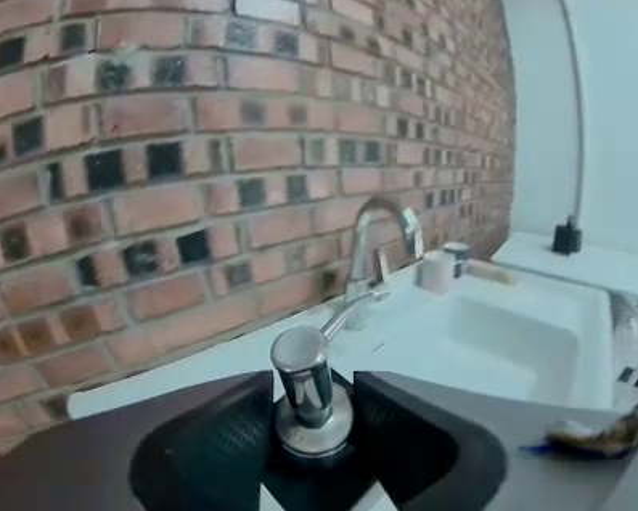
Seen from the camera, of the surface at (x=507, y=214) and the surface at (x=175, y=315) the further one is the surface at (x=507, y=214).
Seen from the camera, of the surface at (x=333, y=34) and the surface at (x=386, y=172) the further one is the surface at (x=386, y=172).
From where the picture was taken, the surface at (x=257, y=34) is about 290 mm away.
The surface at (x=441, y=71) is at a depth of 550 mm.
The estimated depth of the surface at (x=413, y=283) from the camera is 614 mm.
